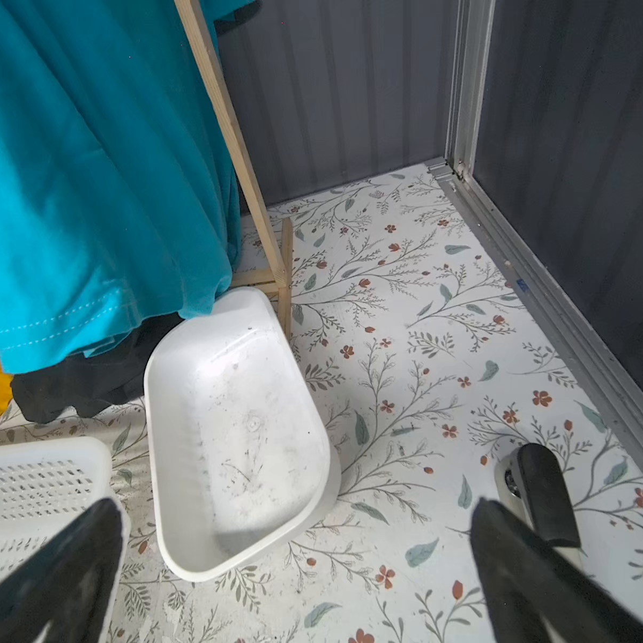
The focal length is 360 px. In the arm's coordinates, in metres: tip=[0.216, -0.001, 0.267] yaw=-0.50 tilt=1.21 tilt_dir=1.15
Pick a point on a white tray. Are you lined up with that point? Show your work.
White tray: at (246, 470)
Going straight down, the gripper lands at: (373, 617)
Gap right in the image ≈ -0.113 m
Gap up in the image ≈ 0.110 m
Image right, in the arm's axes = (cos(yaw), sin(yaw)) = (cos(-0.50), sin(-0.50)) = (0.878, -0.479)
Image up, in the arm's axes = (-sin(yaw), cos(yaw)) = (0.479, 0.878)
Move = gap right * image right + gap up * image up = -0.113 * (0.878, -0.479) + 0.110 * (0.479, 0.878) = (-0.047, 0.151) m
New position = tip + move = (0.216, -0.001) + (-0.047, 0.151) = (0.169, 0.150) m
Length of the move = sqrt((-0.047)^2 + 0.151^2) = 0.158 m
Lined up (within 0.02 m)? 0.158 >= 0.02, so no
